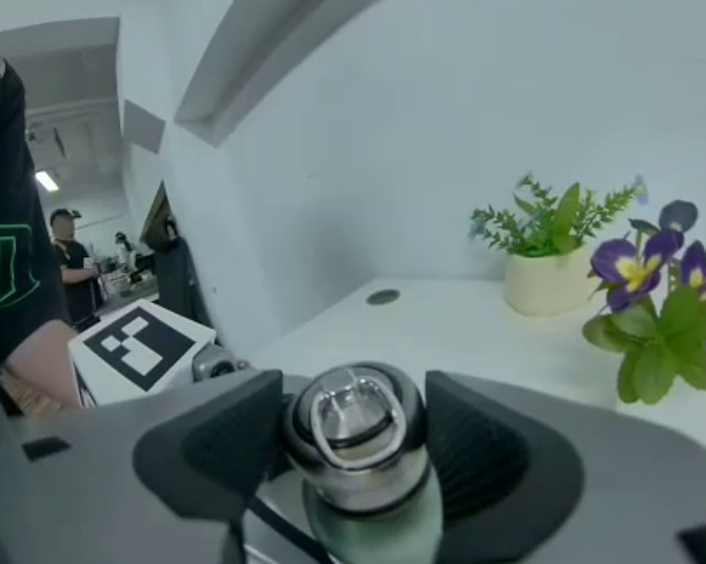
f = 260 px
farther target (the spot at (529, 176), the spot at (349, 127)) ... The spot at (349, 127).
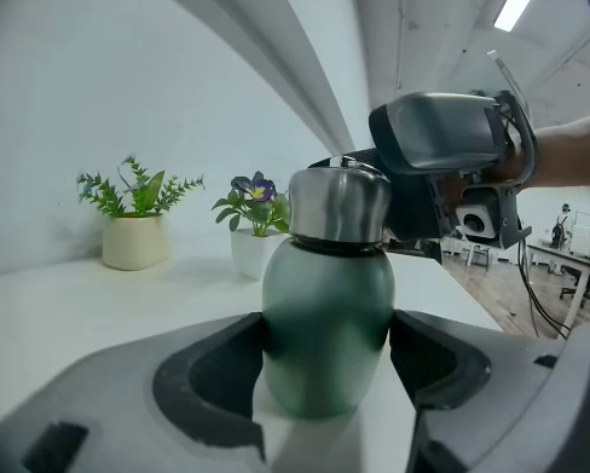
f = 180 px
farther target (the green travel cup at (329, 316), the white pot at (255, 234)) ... The white pot.
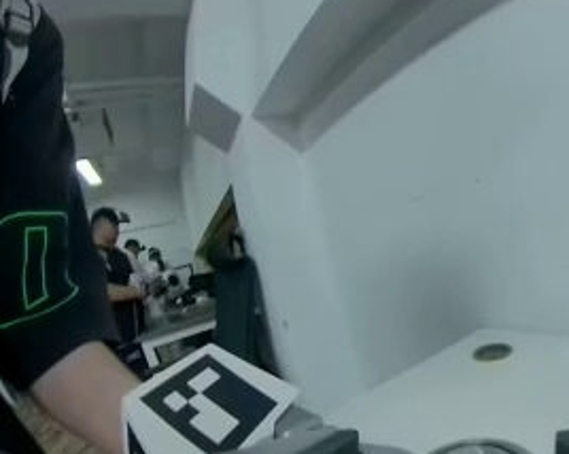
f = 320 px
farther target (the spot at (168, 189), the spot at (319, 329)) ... The spot at (168, 189).
